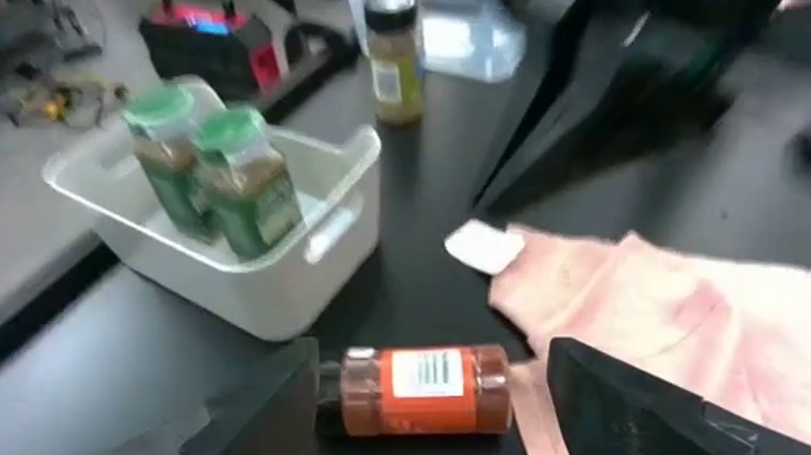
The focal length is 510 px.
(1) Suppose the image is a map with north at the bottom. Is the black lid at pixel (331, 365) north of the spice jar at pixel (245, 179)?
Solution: yes
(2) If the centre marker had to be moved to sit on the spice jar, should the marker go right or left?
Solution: left
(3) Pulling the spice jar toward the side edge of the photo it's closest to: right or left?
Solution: left
